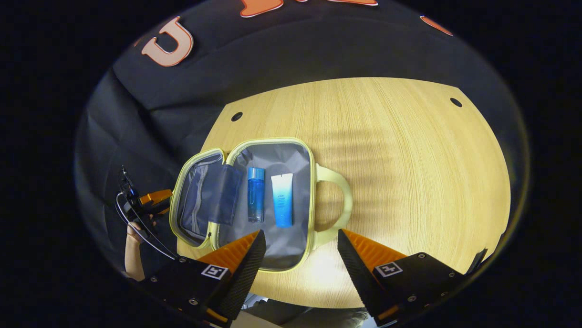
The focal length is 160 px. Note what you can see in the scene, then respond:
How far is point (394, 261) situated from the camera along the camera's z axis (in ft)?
0.199

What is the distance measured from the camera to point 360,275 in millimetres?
69

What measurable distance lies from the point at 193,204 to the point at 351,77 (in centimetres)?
67.9

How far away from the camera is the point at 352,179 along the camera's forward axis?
297mm

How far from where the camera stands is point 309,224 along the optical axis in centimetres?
21.7

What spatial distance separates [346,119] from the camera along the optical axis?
0.374 meters

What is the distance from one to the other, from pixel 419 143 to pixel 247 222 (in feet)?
1.484

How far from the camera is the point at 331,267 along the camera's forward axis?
0.220 m

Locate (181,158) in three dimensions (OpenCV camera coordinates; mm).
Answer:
(-591, -42, 671)

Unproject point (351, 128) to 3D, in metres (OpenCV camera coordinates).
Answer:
(0.152, -0.103, 0.355)

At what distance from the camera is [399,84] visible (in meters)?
0.365

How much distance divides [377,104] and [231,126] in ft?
1.669

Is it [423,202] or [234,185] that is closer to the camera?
[423,202]

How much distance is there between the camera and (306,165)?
11.88 inches

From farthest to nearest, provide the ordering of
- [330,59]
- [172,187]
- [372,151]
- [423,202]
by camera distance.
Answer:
1. [172,187]
2. [330,59]
3. [372,151]
4. [423,202]

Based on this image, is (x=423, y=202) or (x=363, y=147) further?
(x=363, y=147)

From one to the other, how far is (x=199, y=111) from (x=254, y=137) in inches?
15.38

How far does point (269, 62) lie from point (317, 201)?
480 millimetres

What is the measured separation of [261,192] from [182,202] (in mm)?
272

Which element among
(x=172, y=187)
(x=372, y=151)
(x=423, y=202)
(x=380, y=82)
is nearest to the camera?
(x=423, y=202)

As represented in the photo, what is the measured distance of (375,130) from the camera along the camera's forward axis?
32.9cm

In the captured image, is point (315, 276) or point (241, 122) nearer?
point (315, 276)

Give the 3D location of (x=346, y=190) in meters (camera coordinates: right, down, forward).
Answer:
(0.111, 0.059, 0.289)
